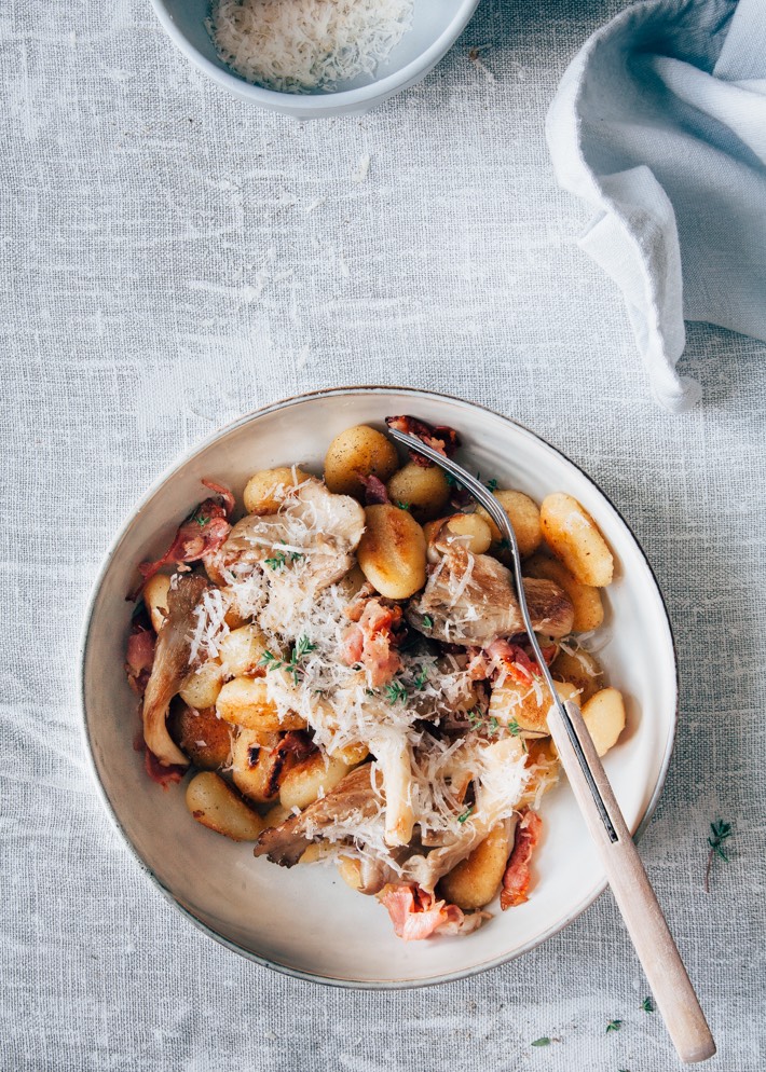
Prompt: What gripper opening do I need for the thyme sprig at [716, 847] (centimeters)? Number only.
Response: 0.8

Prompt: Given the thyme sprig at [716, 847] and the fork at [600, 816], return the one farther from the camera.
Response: thyme sprig

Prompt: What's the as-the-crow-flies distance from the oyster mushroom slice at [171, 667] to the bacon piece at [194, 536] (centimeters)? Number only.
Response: 4.5

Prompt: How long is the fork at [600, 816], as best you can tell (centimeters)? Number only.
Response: 20.8

